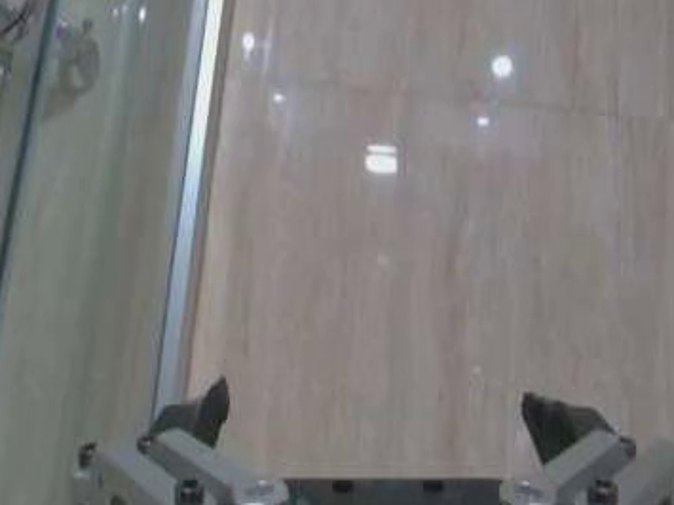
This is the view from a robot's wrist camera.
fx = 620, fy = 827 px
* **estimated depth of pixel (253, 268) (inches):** 28
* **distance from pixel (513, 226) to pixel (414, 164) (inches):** 5
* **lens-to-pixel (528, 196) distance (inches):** 29
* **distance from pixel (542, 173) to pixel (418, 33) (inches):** 8
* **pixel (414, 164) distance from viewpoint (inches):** 29
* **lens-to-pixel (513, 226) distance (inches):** 28
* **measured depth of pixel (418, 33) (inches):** 31
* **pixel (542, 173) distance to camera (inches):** 29
